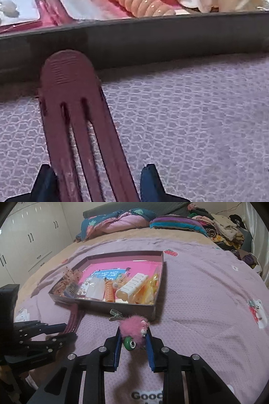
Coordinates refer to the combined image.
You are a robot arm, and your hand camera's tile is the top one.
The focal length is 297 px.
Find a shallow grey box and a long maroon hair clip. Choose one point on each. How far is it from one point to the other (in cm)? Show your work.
Shallow grey box: at (0, 59), depth ≈ 12.9 cm
Long maroon hair clip: at (87, 153), depth ≈ 12.0 cm
Offset in the image plane ≈ 5.6 cm
Depth offset = 12.9 - 12.0 = 0.9 cm
Total distance = √(offset in the image plane² + depth offset²) = √(5.6² + 0.9²) = 5.7 cm
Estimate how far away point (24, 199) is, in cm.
9.5
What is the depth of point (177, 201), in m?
0.09
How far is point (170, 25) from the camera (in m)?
0.14
